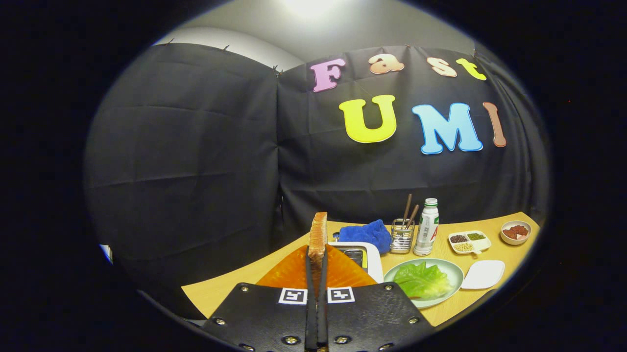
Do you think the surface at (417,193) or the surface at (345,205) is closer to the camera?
the surface at (417,193)

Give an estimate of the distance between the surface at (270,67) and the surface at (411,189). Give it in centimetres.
144.5cm

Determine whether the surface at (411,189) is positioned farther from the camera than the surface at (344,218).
no

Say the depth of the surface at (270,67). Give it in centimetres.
95.0cm

